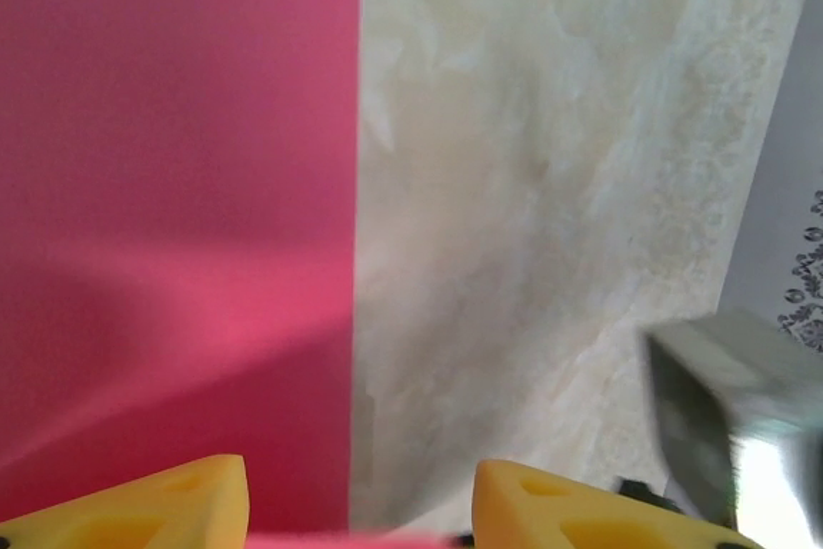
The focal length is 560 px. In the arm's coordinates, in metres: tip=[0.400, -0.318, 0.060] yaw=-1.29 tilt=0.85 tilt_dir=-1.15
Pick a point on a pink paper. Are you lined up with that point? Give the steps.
Pink paper: pixel (132, 102)
Where the gripper would land if lowered straight down: (216, 394)
Offset right in the picture ≈ -0.010 m
Offset up in the picture ≈ 0.059 m
Picture right, in the arm's axes = (cos(yaw), sin(yaw)) = (cos(-1.29), sin(-1.29)) = (0.277, -0.961)
Picture up, in the arm's axes = (-sin(yaw), cos(yaw)) = (0.961, 0.277)
Move = offset right × picture right + offset up × picture up = -0.010 × (0.277, -0.961) + 0.059 × (0.961, 0.277) = (0.054, 0.026) m
Target = tip + move = (0.400, -0.318) + (0.054, 0.026) = (0.454, -0.292) m
Distance to move = √(0.054² + 0.026²) = 0.060 m
Lined up (within 0.02 m)? 0.060 ≥ 0.02, so no
